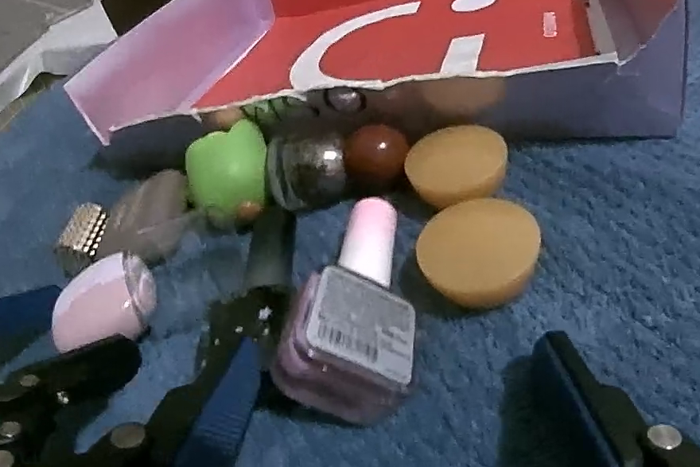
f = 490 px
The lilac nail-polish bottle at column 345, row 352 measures 3.2cm across.
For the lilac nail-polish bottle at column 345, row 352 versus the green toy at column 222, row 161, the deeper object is the green toy.
